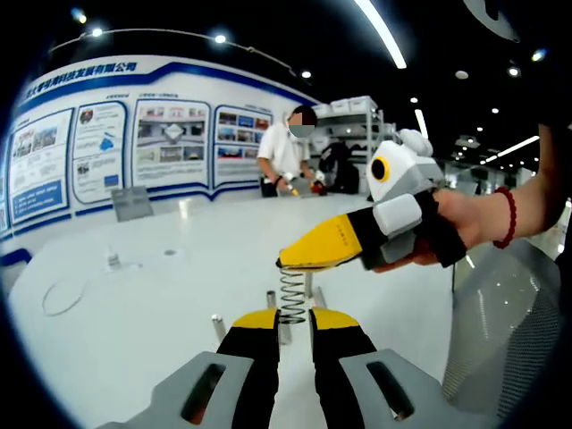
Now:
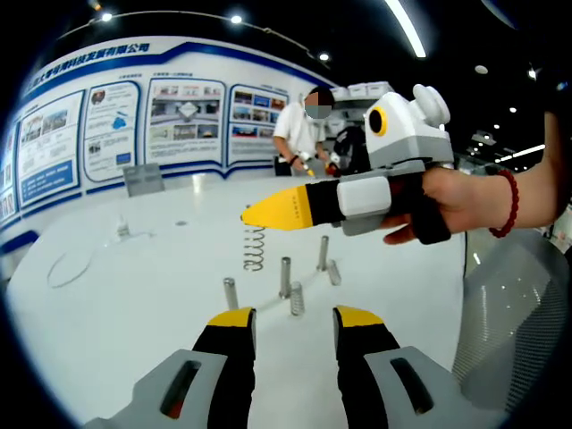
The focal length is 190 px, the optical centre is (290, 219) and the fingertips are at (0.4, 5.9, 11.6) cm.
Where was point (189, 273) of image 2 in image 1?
[180, 306]
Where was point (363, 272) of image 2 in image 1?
[348, 298]
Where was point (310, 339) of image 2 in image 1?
[298, 366]
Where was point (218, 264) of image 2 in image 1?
[208, 296]
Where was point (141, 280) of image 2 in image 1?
[134, 312]
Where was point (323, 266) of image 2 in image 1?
[310, 294]
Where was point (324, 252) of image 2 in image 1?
[310, 280]
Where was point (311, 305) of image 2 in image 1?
[298, 334]
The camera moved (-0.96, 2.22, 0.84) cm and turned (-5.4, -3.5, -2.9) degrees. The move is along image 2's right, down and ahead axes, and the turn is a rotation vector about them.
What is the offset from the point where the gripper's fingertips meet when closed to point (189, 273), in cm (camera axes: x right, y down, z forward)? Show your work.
Same point in image 1: (180, 306)
Lens distortion: too large to triangulate
Depth ≈ 26.4 cm
Right of the camera ≈ -16.1 cm
Down from the camera ≈ 8.5 cm
From the fingertips = (right, down, depth) - fingertips = (-16.1, 8.5, 26.4) - (0.4, 5.9, 11.6) = (-16.5, 2.6, 14.8) cm
Between the fingers? no
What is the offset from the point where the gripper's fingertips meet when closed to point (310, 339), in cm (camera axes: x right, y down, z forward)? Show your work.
Same point in image 1: (298, 366)
Lens distortion: too large to triangulate
Depth ≈ 17.2 cm
Right of the camera ≈ 2.1 cm
Down from the camera ≈ 12.7 cm
From the fingertips = (right, down, depth) - fingertips = (2.1, 12.7, 17.2) - (0.4, 5.9, 11.6) = (1.7, 6.8, 5.6) cm
Between the fingers? no
